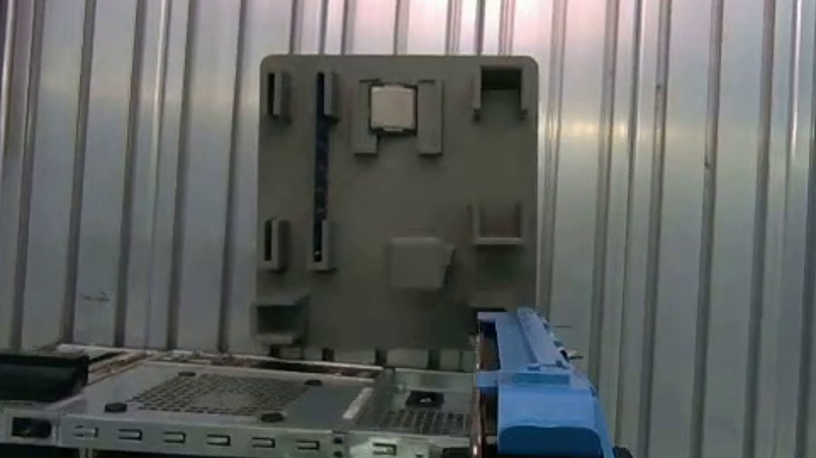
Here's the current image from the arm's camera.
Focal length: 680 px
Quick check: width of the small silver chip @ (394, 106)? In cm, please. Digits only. 3.3
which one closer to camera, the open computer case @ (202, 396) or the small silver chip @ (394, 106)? open computer case
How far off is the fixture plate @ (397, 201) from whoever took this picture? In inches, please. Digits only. 19.6
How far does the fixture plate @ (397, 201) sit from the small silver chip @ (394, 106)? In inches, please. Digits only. 2.7
